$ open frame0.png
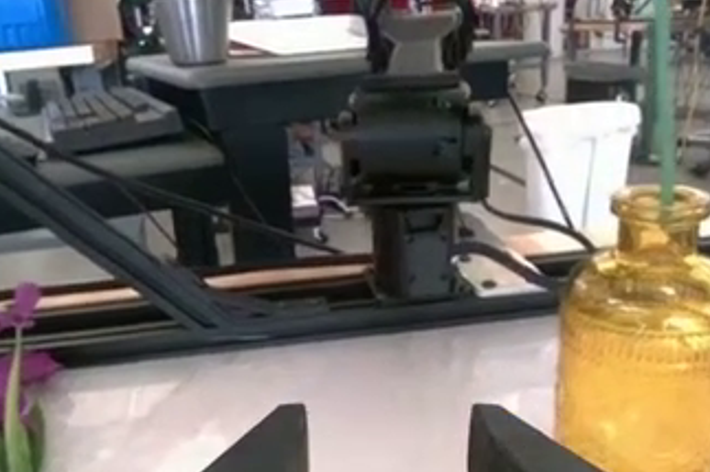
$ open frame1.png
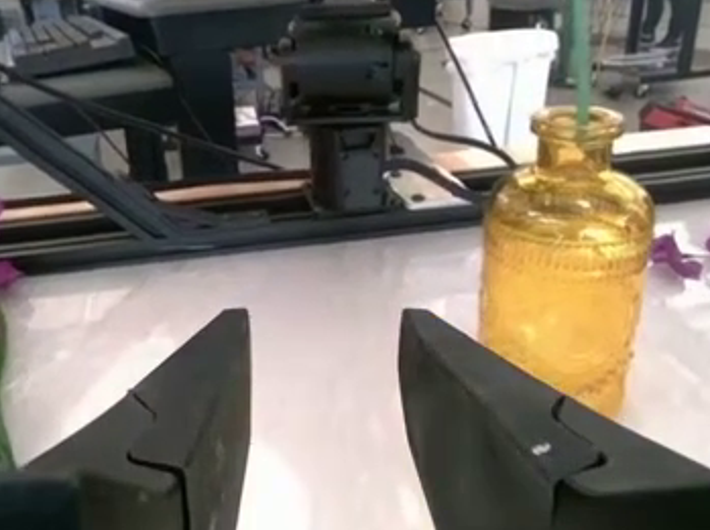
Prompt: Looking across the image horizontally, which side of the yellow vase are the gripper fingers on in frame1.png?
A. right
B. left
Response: B.

